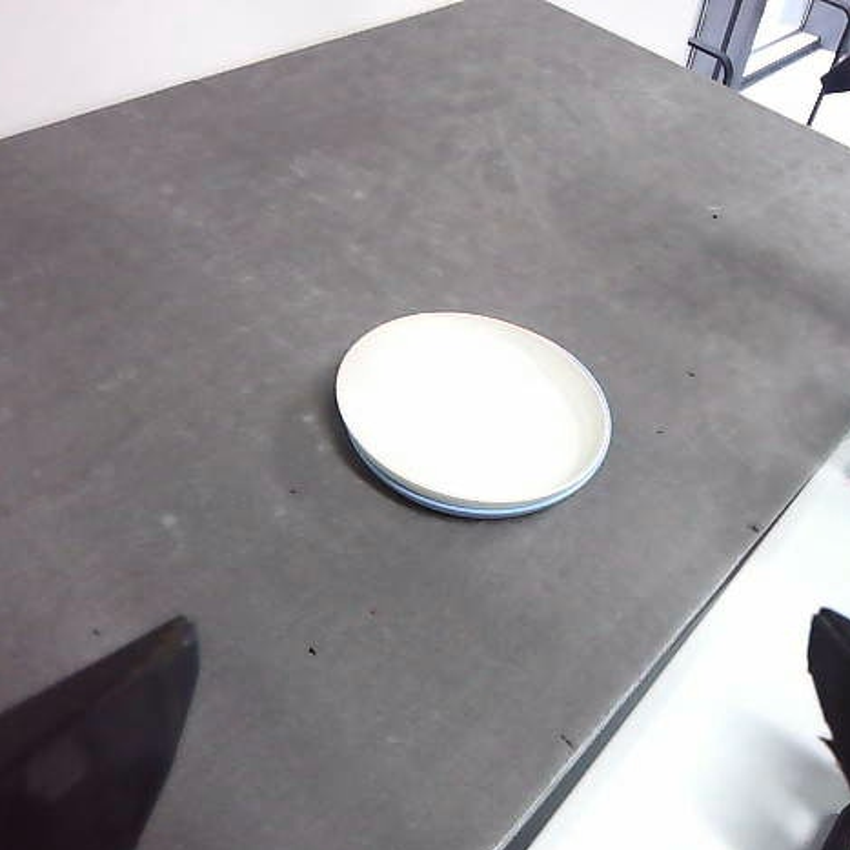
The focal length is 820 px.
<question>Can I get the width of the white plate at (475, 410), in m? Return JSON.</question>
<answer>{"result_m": 0.200}</answer>
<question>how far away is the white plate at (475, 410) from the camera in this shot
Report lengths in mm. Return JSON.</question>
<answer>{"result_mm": 633}</answer>
